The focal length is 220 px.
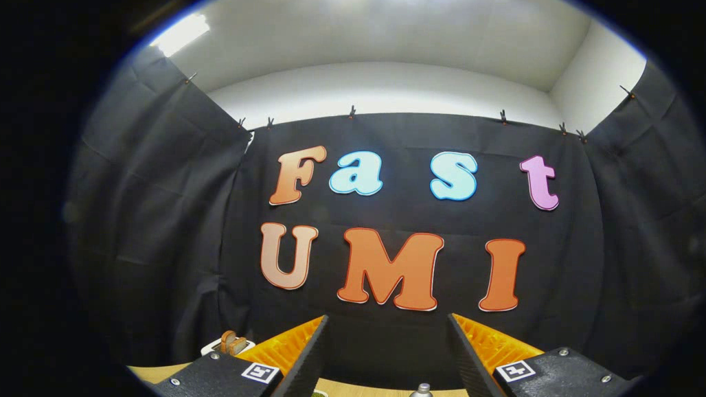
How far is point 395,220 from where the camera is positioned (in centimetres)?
78.5

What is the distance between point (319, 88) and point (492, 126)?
1.149 meters

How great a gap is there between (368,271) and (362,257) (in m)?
0.062

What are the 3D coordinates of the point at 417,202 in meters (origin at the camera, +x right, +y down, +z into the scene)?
(0.230, 0.013, 0.789)

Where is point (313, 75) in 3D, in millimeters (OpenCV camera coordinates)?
(-362, -1141, 1537)

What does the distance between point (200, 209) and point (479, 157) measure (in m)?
1.299

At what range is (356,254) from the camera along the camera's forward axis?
77.5 cm

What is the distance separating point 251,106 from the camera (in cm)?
154.8

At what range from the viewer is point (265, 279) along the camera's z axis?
85.7cm

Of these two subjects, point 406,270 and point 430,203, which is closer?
point 406,270

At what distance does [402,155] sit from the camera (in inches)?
35.01

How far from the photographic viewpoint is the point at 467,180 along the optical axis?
2.498 feet

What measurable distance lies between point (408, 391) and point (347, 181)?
0.966 metres

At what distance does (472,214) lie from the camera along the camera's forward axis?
706 millimetres

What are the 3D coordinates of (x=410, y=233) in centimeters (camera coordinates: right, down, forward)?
(19.7, 13.6, 74.9)

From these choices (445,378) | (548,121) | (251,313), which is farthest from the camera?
(548,121)

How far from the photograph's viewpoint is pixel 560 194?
61.9 cm

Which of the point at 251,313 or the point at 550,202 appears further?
the point at 251,313

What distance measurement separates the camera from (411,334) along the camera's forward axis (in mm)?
602

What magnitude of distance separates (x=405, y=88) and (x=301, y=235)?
1.176 meters

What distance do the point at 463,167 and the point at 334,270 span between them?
2.178 ft

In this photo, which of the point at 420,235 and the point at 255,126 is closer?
the point at 420,235

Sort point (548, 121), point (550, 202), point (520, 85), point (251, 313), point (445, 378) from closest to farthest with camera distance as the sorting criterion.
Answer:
point (445, 378) < point (550, 202) < point (251, 313) < point (548, 121) < point (520, 85)
